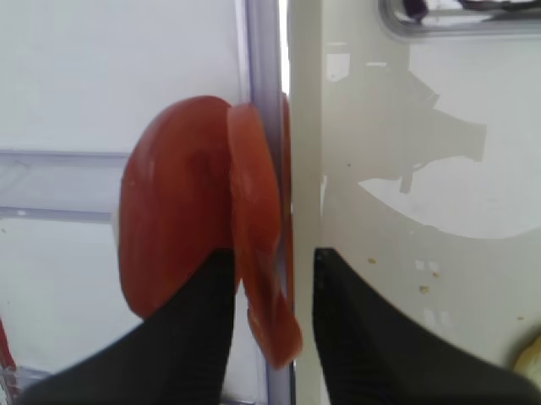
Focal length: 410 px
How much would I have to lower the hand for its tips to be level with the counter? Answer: 2.3 inches
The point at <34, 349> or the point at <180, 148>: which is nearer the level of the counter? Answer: the point at <34, 349>
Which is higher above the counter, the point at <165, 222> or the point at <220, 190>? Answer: the point at <165, 222>
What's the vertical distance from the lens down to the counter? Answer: 6.3 inches
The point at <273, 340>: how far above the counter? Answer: 2.3 inches
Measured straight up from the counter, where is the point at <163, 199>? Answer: 2.4 inches
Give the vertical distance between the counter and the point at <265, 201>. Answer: 2.4 inches
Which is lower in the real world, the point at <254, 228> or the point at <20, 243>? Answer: the point at <20, 243>
